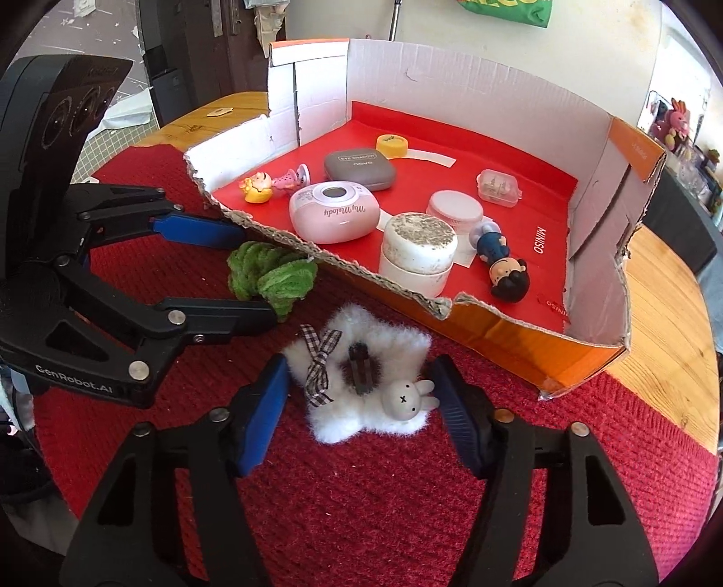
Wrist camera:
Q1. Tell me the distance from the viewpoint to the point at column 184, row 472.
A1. Roughly 8.6 cm.

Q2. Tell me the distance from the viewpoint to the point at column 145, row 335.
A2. Roughly 7.6 cm.

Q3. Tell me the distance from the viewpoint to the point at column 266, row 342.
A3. Roughly 12.9 cm.

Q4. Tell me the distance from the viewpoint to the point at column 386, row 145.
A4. Roughly 22.7 cm.

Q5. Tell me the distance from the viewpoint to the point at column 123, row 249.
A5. Roughly 17.0 cm.

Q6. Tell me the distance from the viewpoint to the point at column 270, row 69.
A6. Roughly 17.2 cm.

